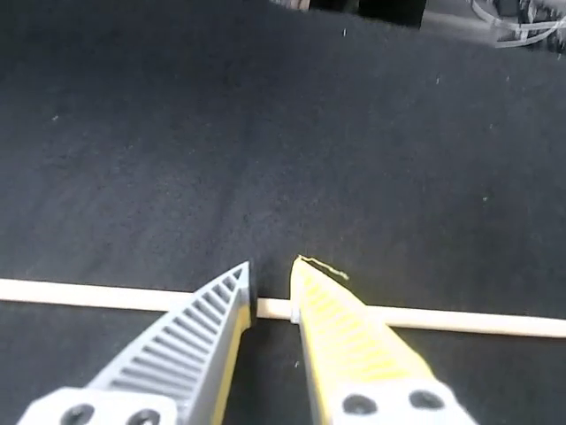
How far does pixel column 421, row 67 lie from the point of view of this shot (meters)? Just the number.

0.189

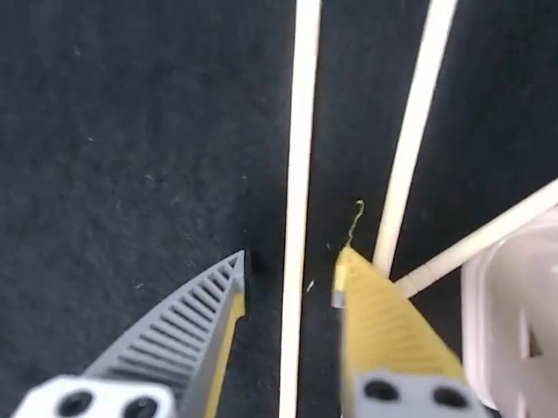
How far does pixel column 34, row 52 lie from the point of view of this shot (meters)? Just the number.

0.110

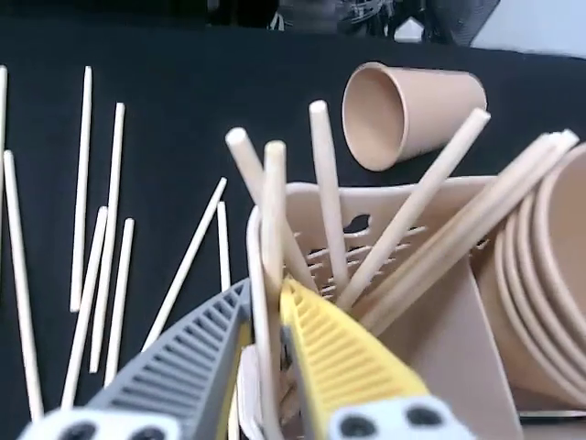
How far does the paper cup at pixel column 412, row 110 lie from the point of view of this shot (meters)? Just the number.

0.281

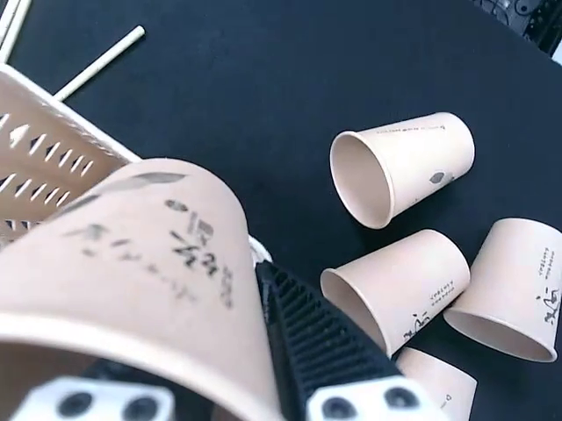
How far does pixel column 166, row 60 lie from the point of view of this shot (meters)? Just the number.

0.326

